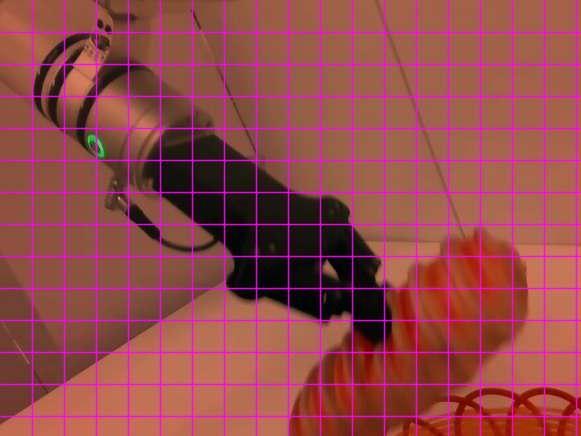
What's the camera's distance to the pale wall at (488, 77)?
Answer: Depth: 57.4 cm.
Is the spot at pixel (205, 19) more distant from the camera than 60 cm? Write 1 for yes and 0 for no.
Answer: 1
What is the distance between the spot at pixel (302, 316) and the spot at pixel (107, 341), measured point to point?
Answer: About 38.3 cm.
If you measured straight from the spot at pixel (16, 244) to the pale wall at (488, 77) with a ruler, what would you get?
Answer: Around 67.2 cm.
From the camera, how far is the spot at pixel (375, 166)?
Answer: I'd say 78.5 cm.
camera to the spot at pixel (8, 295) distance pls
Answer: 92.5 cm from the camera.
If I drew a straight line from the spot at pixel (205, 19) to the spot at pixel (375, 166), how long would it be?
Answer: Around 39.9 cm.
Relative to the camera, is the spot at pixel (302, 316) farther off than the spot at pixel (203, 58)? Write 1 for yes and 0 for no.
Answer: 0
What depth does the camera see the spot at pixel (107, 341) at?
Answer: Maybe 95.8 cm.
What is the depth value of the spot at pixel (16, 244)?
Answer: The camera is 89.6 cm from the spot at pixel (16, 244).
